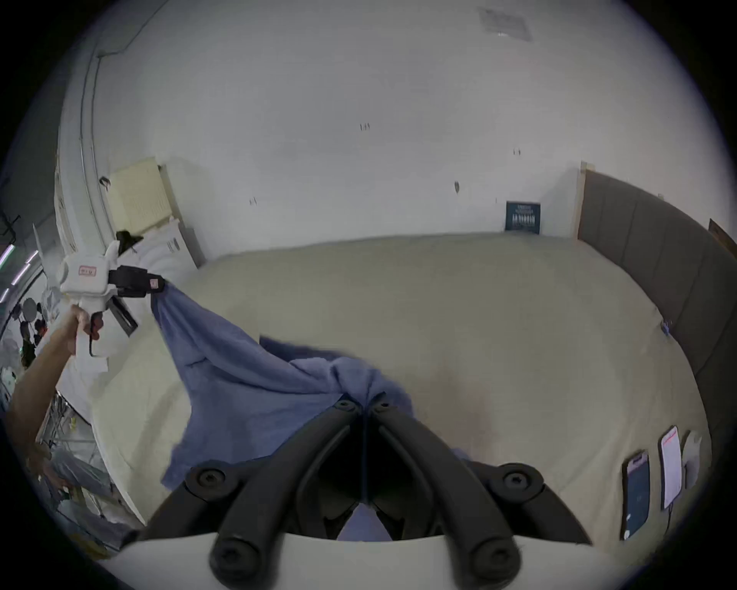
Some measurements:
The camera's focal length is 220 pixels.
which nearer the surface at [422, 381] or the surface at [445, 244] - the surface at [422, 381]
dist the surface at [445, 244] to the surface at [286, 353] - 63.7 cm
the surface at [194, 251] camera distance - 124.1 cm
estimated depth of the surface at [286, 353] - 42.6 cm
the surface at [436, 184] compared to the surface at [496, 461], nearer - the surface at [496, 461]
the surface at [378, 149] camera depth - 74.4 cm
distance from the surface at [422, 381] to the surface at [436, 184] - 76.5 cm
